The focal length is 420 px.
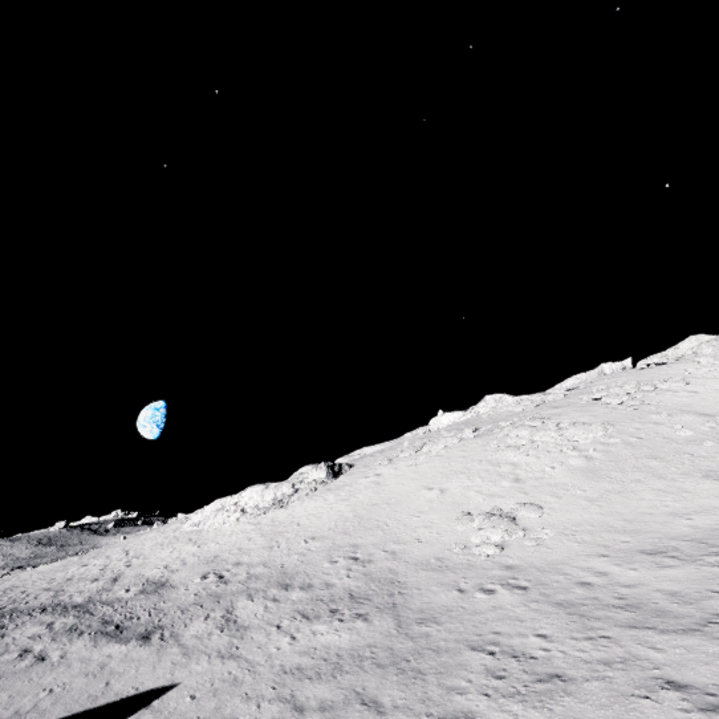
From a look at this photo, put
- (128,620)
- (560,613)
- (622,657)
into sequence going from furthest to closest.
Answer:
(128,620) > (560,613) > (622,657)

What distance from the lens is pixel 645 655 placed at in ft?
31.1

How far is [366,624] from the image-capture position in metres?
14.5

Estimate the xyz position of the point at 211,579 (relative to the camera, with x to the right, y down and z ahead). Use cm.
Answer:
(-796, 1204, 2263)

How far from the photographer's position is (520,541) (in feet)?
60.3

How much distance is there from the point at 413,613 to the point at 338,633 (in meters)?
2.68

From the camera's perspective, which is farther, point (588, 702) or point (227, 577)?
point (227, 577)

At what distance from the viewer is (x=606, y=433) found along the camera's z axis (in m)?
28.0

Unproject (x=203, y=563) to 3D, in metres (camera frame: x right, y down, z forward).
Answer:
(-9.67, 12.88, 26.15)

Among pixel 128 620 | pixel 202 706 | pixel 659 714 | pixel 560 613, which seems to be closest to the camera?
pixel 659 714

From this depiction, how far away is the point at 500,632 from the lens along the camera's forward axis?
1213cm

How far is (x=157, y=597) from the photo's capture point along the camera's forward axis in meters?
21.3

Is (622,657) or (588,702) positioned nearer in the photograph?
(588,702)

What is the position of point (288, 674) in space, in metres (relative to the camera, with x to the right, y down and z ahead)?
(-2.12, 9.59, 12.40)

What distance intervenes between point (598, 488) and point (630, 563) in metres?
7.60

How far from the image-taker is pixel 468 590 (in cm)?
1528

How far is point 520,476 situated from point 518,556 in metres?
9.10

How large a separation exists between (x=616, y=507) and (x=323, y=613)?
14.2 meters

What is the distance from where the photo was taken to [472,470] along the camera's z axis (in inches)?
1136

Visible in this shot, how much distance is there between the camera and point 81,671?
14.6 m

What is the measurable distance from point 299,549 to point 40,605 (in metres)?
14.7

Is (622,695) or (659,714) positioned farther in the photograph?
(622,695)

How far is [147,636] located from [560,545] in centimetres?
1727
